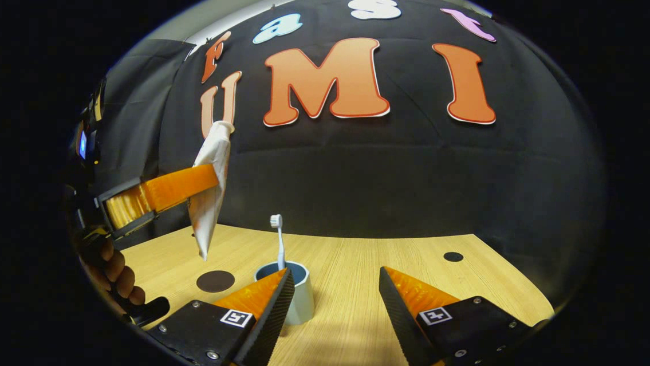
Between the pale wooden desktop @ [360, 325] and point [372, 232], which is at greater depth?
Point [372, 232]
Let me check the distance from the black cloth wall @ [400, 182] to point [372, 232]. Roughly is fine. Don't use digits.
Two hundred millimetres
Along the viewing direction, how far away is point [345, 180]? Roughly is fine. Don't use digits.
Five hundred twenty-three millimetres
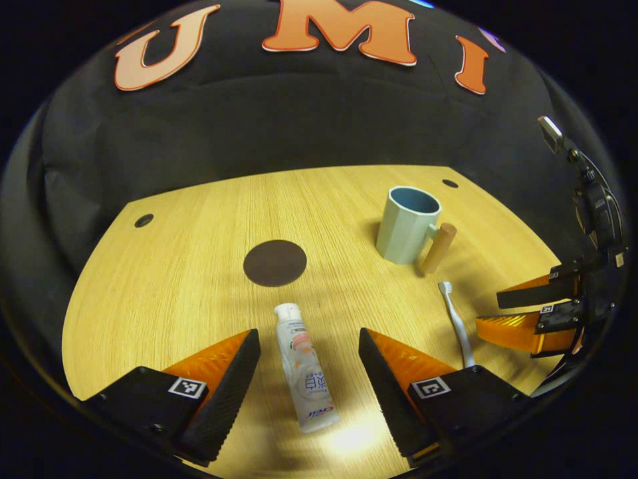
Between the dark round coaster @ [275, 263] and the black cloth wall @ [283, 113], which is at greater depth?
The black cloth wall
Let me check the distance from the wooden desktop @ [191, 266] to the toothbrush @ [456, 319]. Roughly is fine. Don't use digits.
Three hundred seventy millimetres
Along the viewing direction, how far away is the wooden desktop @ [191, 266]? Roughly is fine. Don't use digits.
Two hundred seventy millimetres
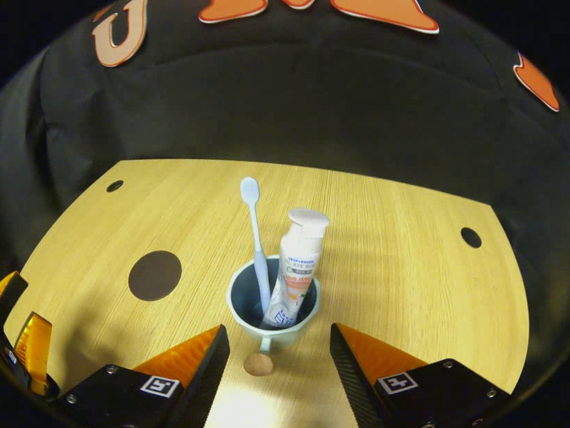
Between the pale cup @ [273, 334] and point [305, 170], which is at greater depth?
Point [305, 170]
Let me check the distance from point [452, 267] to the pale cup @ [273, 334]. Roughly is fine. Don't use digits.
Three hundred twenty-four millimetres
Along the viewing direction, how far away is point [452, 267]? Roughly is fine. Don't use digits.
Two hundred eighty-seven millimetres
